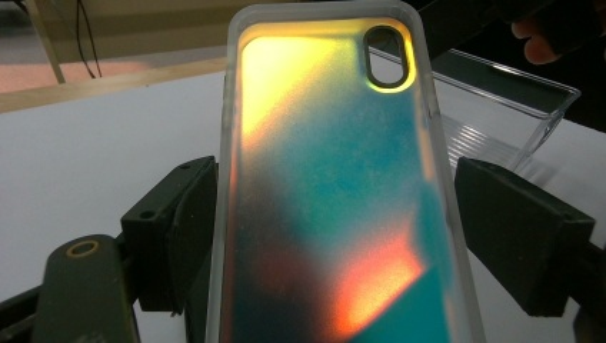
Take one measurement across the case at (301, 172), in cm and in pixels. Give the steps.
Real size ≈ 6.6 cm
Edge pixels: (220, 172), (449, 172)
Size in the image = 449 − 220 = 229 px
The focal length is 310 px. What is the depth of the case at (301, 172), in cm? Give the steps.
Depth = focal length × real size / size in the image = 310 × 6.6 / 229 = 8.9 cm
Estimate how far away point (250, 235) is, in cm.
8.6
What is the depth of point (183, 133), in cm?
29.1
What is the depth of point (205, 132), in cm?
29.6
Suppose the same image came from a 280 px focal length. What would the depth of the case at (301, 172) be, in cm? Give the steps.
Depth = focal length × real size / size in the image = 280 × 6.6 / 229 = 8.1 cm
